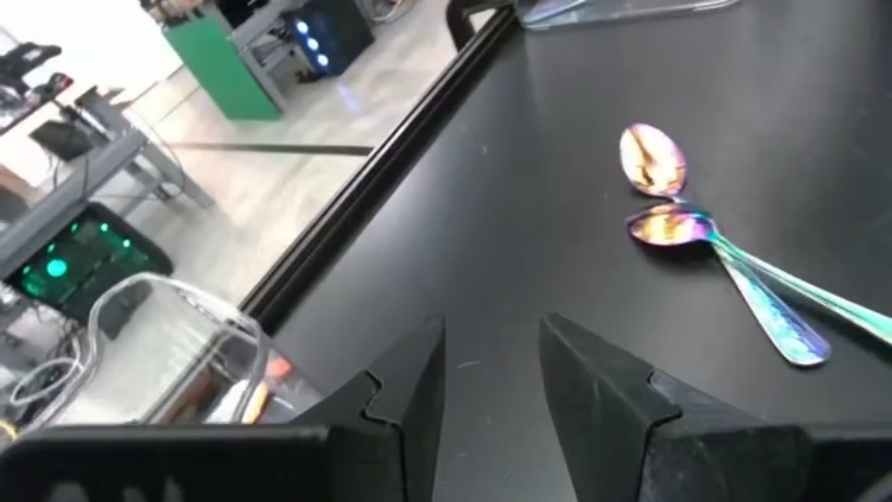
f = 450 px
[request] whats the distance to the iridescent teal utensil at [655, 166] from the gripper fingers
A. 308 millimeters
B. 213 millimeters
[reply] B. 213 millimeters
